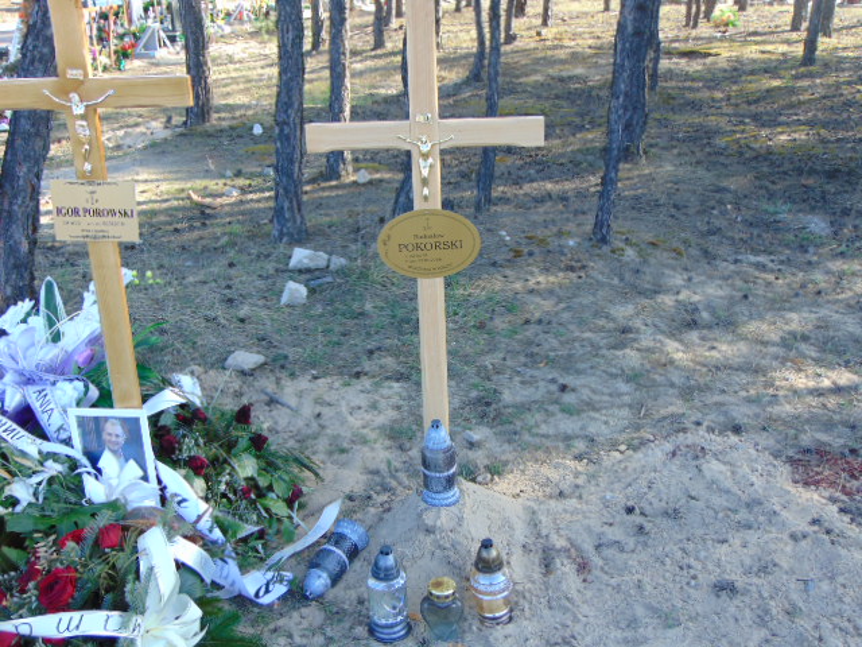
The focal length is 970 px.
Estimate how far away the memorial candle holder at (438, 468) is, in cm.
263.7
